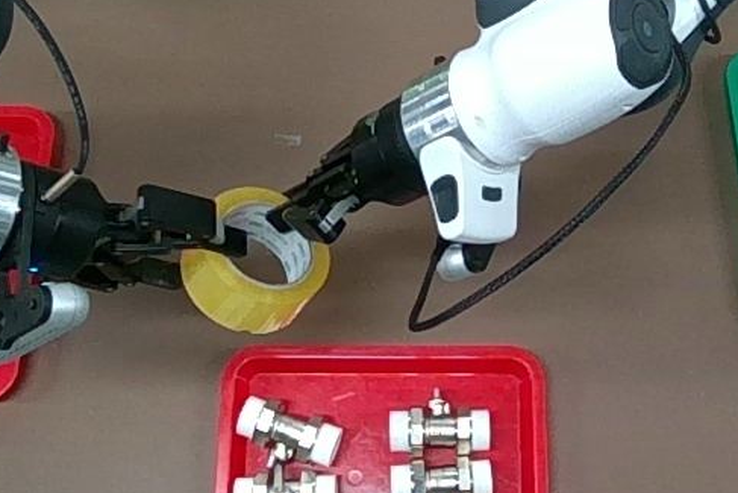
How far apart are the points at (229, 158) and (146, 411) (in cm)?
29.7
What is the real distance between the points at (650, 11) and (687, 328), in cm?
54.9
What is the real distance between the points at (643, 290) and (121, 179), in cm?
60.2
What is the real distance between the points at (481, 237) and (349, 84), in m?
0.535
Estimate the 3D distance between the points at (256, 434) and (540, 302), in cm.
33.4
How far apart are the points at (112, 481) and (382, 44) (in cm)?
57.7
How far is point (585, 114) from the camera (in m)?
0.617
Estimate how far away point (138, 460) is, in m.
1.031
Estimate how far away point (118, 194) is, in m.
1.129
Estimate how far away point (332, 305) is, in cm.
108.3
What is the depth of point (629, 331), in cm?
107.4
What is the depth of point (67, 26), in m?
1.195
